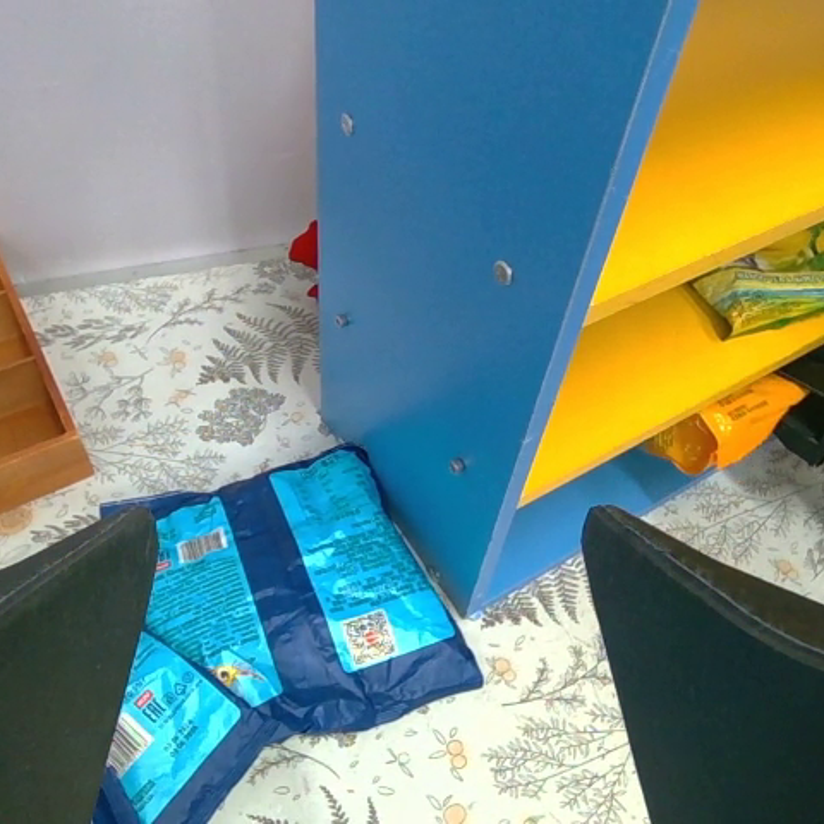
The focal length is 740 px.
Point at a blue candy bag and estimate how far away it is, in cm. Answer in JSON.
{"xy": [297, 608], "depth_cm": 44.3}
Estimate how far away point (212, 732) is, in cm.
40.6
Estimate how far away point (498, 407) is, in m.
0.344
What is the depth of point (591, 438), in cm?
41.0
